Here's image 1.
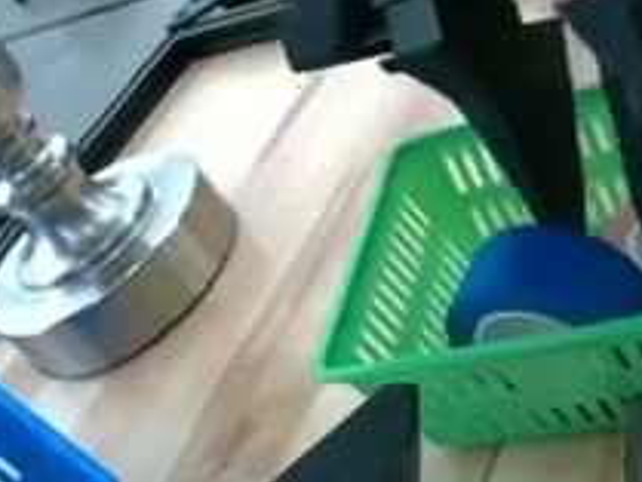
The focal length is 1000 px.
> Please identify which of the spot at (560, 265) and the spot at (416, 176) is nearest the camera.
the spot at (560, 265)
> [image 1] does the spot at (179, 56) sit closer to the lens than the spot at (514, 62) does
no
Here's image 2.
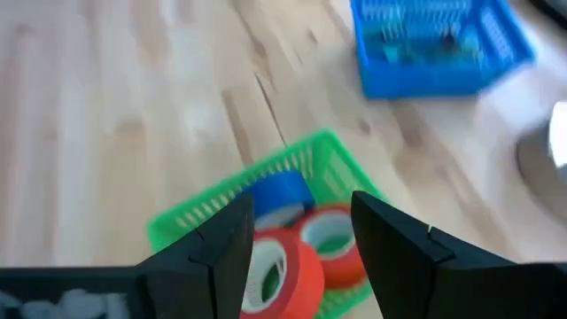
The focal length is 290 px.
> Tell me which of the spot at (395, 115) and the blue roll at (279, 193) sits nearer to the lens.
the blue roll at (279, 193)
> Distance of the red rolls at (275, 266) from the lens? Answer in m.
approx. 0.193 metres
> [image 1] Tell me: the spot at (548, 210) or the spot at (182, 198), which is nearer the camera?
the spot at (548, 210)
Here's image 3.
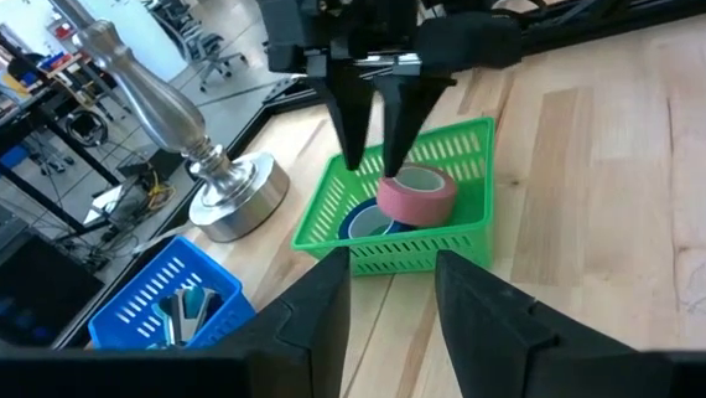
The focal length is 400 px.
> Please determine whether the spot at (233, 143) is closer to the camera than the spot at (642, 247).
no
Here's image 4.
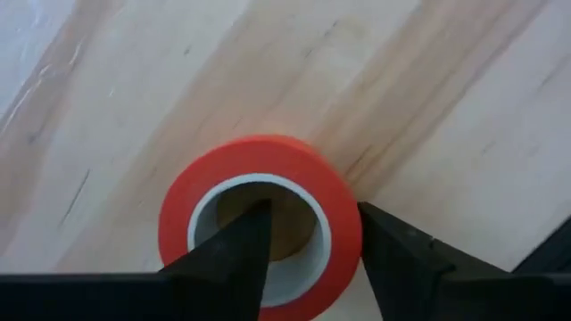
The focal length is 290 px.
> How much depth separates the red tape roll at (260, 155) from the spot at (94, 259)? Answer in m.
approx. 0.030 metres
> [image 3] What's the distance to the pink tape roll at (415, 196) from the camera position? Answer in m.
approx. 0.284 metres
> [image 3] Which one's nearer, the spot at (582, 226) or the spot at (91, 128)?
the spot at (582, 226)
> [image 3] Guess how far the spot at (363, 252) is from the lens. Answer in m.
approx. 0.288 metres
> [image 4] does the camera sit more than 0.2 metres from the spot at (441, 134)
no
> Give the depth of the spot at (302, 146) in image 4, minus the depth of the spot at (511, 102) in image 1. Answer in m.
-0.196 metres
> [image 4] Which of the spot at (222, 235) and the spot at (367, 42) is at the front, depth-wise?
the spot at (222, 235)
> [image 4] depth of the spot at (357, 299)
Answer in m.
approx. 0.120 metres
